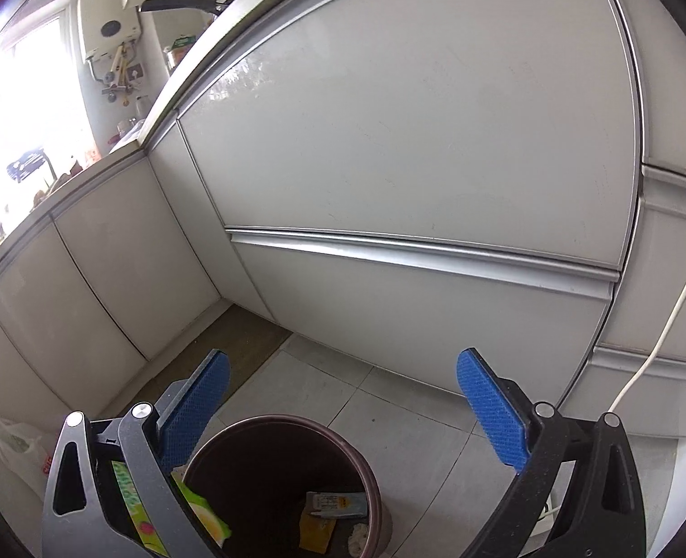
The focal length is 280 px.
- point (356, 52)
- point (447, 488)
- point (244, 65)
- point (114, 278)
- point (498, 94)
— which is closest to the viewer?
point (498, 94)

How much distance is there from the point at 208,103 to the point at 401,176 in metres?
0.370

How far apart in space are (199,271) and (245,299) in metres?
0.274

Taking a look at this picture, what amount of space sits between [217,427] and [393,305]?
1.998 feet

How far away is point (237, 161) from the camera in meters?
0.423

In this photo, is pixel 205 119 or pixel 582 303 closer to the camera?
pixel 582 303

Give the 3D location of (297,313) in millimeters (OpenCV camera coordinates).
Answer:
(-105, 80, 639)

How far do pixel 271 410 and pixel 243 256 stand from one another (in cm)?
39.7

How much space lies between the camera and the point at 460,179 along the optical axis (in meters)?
0.228

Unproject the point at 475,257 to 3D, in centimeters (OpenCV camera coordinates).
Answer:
(13.6, -2.2, 26.4)

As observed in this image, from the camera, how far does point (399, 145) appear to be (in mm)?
245

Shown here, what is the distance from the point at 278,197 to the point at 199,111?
0.250 m

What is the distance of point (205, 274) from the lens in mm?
963

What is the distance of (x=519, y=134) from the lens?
0.169m

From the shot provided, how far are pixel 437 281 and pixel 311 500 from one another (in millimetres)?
448

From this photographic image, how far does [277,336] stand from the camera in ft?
2.874

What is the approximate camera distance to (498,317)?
0.951 ft

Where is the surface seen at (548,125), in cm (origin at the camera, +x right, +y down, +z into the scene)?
(15.9, -11.8, 14.7)

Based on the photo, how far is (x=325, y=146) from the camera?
29.9 cm

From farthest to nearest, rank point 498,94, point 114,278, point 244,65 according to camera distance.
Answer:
point 114,278
point 244,65
point 498,94

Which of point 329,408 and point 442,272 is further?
point 329,408

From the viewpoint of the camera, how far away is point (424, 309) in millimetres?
365
